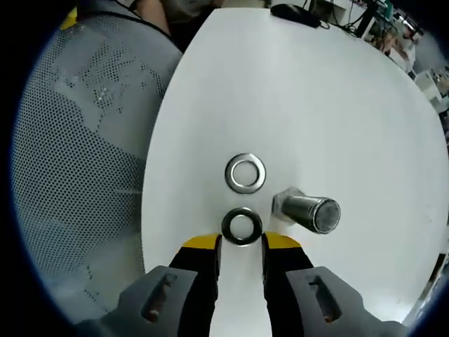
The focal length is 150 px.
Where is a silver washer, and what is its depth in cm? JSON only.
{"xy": [240, 158], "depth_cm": 13.6}
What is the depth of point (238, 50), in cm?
16.3
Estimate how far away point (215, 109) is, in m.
0.148
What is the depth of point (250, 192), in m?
0.130
